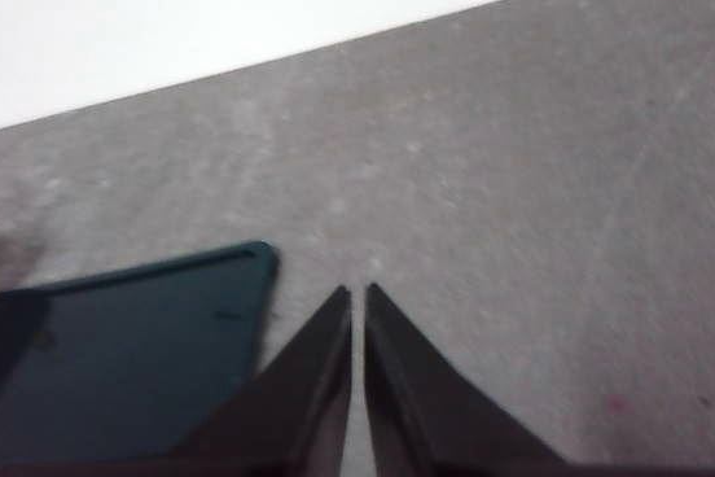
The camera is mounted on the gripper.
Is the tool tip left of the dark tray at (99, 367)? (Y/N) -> N.
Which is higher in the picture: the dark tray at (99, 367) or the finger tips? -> The finger tips.
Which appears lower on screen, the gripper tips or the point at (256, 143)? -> The gripper tips.
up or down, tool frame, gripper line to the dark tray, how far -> Down 19.3cm.
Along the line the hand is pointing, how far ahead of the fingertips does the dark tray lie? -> About 20.8cm.
